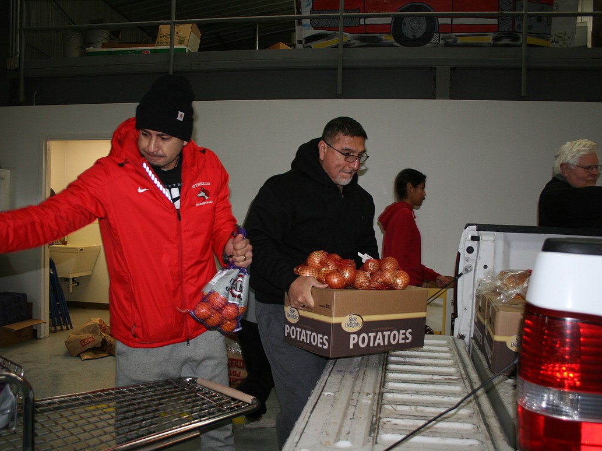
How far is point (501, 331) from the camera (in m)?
1.622
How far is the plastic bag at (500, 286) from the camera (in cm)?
193.5
